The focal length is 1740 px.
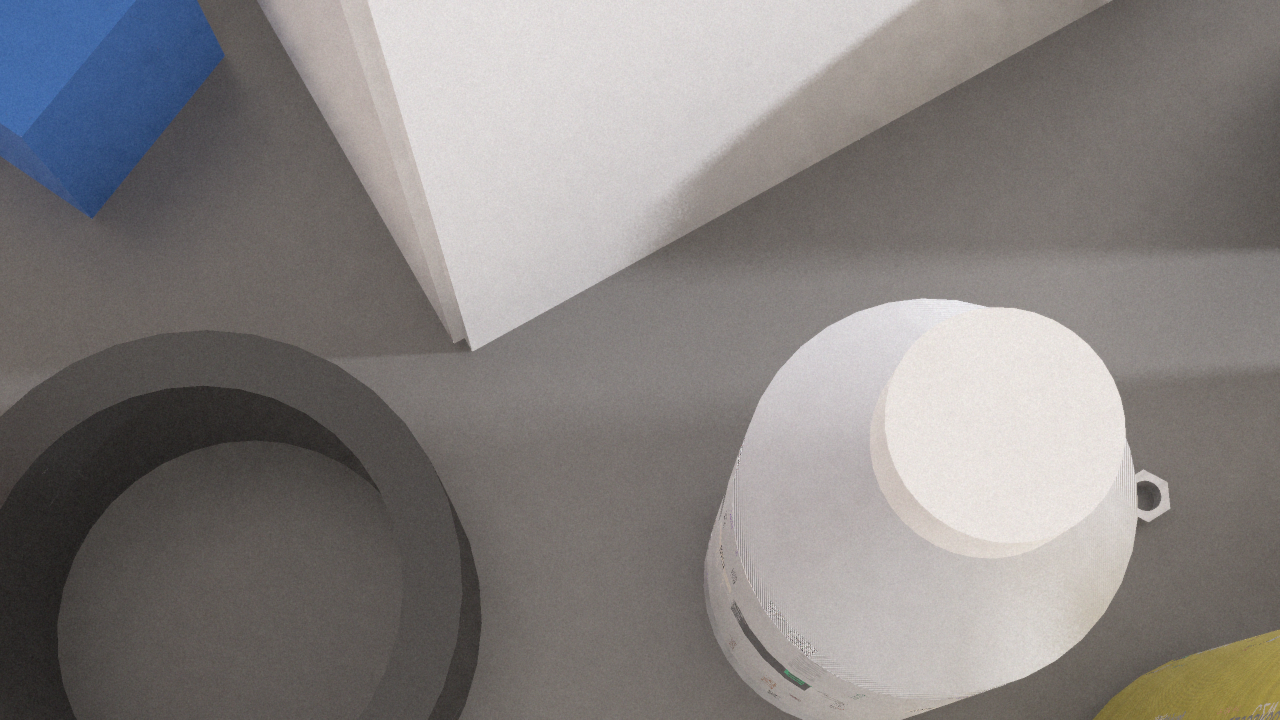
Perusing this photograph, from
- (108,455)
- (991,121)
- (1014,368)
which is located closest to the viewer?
(1014,368)

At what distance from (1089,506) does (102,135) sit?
231 millimetres

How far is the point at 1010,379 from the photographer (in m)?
0.22

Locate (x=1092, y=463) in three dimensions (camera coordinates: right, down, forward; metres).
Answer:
(0.056, 0.013, 0.215)

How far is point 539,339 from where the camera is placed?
37.3cm

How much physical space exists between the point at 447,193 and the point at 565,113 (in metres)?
0.02

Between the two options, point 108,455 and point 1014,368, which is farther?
point 108,455

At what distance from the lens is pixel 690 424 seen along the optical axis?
36.8cm

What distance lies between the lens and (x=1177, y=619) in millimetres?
359

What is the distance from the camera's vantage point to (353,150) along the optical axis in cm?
34.8

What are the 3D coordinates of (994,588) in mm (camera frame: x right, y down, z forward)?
(48, 31, 235)

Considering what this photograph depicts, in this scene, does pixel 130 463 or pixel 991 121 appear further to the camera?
pixel 991 121

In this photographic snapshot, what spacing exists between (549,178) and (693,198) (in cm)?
6.2

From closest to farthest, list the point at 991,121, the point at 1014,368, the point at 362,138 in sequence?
the point at 1014,368, the point at 362,138, the point at 991,121

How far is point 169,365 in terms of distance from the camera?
32.0 cm

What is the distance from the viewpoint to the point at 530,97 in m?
0.27

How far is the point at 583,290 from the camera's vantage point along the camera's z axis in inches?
14.78

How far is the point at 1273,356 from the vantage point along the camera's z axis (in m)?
0.37

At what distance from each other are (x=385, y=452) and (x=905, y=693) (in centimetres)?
10.8

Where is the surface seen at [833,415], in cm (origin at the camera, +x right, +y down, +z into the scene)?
(2.7, 0.8, 24.3)

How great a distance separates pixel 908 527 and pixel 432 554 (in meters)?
0.11

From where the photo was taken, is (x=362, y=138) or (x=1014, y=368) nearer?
(x=1014, y=368)

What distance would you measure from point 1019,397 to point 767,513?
0.162 feet
